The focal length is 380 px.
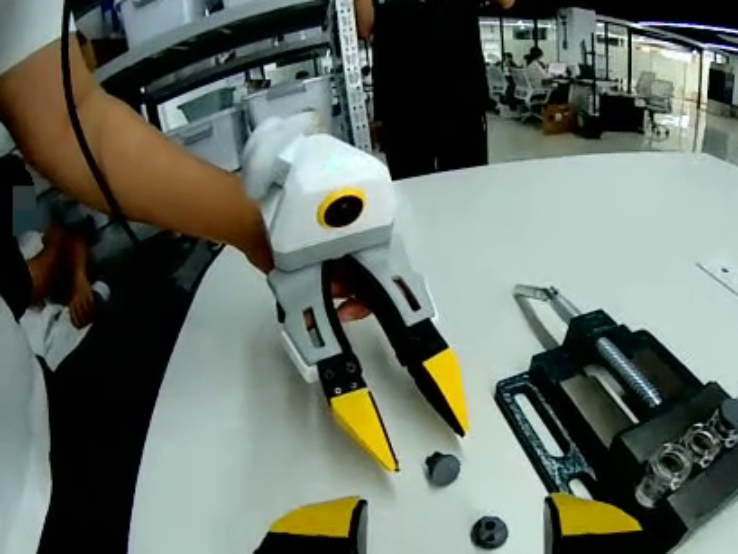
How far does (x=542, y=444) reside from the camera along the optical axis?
7.38 inches

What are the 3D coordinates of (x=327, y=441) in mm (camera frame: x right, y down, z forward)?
(-31, 106, 234)

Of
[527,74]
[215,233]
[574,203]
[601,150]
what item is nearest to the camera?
[215,233]

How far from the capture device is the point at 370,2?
35.61 inches

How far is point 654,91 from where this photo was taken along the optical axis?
369.7 cm

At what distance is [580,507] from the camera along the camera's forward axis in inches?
2.97

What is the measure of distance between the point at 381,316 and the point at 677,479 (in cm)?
19.7

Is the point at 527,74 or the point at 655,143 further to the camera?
the point at 527,74

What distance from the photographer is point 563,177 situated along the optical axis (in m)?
0.579

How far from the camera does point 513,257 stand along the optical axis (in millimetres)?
379

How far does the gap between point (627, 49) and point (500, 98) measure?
7.091 feet

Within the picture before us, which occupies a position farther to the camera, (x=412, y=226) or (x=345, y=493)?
(x=412, y=226)

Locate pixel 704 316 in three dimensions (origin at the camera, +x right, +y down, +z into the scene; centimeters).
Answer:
(29.0, 2.7, 23.7)

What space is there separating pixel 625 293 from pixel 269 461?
327 millimetres

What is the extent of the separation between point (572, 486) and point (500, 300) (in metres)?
0.186

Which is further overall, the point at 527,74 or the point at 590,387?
the point at 527,74

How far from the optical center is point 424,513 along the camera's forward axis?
0.175 m

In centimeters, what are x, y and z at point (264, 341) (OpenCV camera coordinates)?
(-10.0, 5.8, 34.5)

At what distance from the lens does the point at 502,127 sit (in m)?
4.469

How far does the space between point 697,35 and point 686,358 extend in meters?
7.228

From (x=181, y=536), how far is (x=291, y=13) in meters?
1.282

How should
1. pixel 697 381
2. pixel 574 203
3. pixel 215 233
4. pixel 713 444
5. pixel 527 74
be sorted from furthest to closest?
1. pixel 527 74
2. pixel 574 203
3. pixel 215 233
4. pixel 697 381
5. pixel 713 444

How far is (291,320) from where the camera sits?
0.700ft
